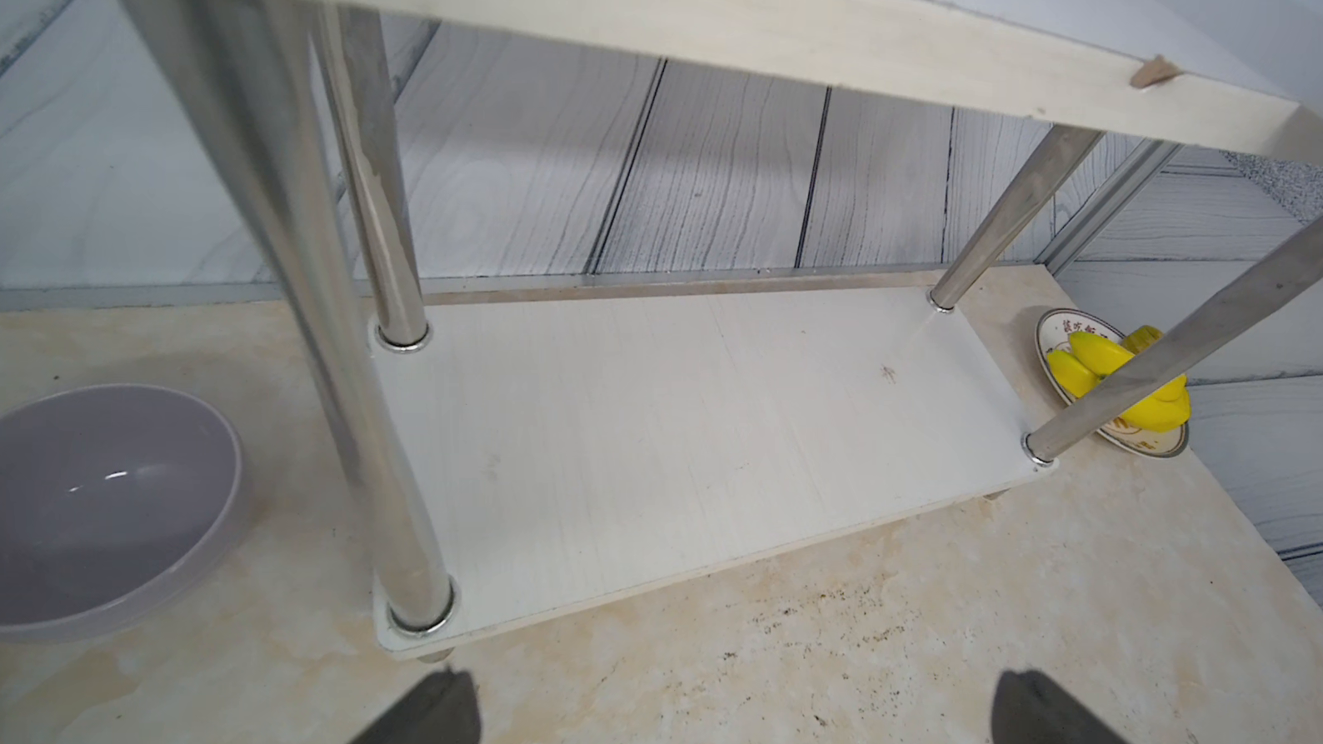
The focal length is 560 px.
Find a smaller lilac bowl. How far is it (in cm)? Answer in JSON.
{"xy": [79, 511], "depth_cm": 27.7}
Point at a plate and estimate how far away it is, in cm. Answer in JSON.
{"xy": [1174, 438], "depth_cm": 61.9}
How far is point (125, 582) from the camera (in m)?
0.27
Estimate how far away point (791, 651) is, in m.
0.37
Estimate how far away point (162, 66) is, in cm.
7.3
